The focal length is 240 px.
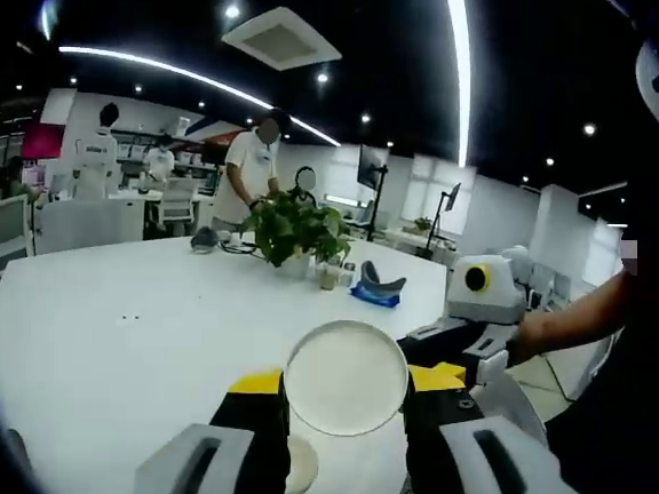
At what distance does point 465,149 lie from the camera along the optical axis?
12.386ft

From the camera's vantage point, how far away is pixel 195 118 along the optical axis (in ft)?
14.84

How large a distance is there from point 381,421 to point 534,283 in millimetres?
3444

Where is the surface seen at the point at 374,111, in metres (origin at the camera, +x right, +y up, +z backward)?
(0.826, 2.593, -4.035)

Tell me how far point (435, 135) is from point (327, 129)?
258.7 cm

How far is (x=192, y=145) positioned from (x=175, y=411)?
581.5cm

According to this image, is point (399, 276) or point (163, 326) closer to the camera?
point (163, 326)

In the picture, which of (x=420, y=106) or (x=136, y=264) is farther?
(x=420, y=106)

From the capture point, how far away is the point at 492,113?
2610mm

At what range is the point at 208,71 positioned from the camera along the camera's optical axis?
2.87 m

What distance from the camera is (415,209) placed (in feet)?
18.04

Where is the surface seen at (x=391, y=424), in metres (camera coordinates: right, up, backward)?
(0.100, -0.294, -0.311)

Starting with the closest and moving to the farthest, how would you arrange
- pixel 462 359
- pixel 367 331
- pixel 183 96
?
pixel 367 331 < pixel 462 359 < pixel 183 96

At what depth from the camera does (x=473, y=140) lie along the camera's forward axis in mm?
3729

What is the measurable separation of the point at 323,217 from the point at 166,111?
5490mm

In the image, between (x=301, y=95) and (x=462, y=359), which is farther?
(x=301, y=95)

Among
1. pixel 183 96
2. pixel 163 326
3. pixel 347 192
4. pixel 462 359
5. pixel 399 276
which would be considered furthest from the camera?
pixel 347 192

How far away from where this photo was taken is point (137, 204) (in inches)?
80.00

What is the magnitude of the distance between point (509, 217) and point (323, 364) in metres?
5.93

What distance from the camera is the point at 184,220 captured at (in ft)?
8.81

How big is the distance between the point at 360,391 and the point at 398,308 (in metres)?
0.78

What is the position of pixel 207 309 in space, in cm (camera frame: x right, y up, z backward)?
(-31.0, -15.4, -54.2)

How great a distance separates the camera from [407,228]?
166.76 inches
